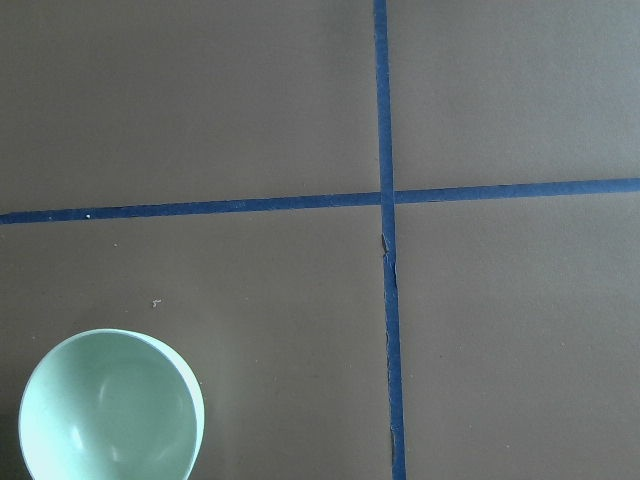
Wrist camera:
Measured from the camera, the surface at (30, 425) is 336 mm away.
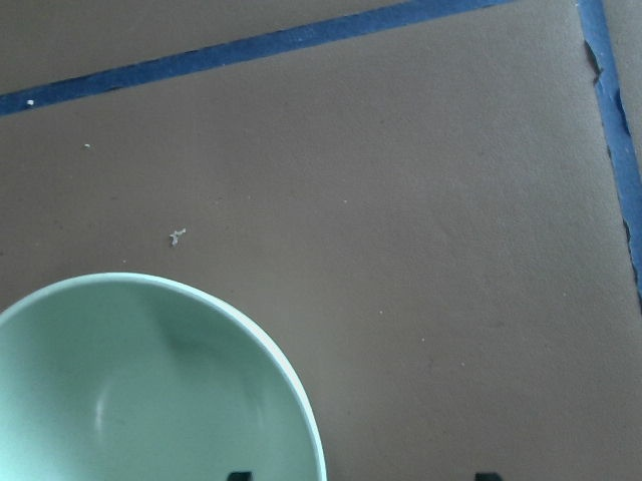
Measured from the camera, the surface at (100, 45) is 214 mm away.
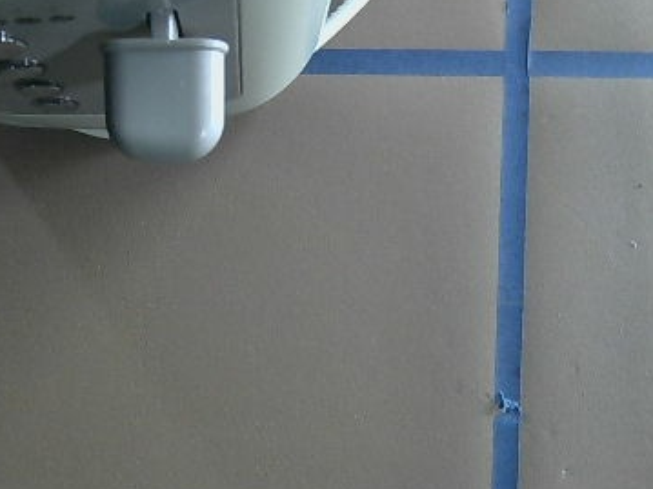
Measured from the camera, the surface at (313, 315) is 334 mm away.
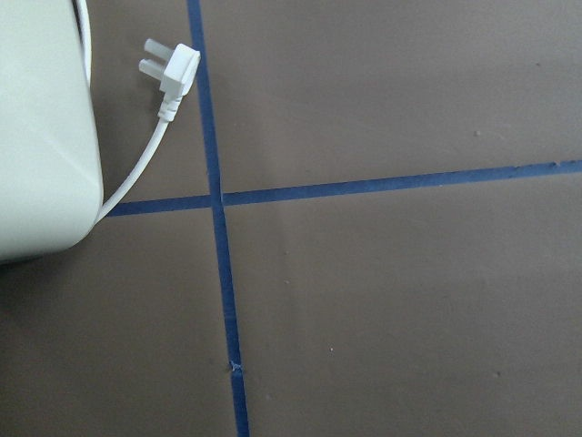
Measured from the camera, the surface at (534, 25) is 325 mm away.
